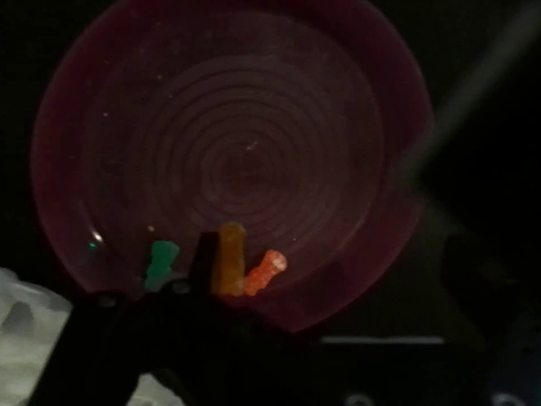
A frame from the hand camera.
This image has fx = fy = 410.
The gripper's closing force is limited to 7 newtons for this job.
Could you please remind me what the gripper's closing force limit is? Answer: 7 newtons.
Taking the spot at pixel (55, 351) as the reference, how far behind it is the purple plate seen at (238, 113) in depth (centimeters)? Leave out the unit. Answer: 10.9
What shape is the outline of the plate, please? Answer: The plate is round.
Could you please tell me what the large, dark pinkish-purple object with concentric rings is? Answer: It appears to be a plate.
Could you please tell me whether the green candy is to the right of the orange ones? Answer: No, it's to their left.
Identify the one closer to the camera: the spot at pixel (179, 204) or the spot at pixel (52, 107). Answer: spot at pixel (52, 107)
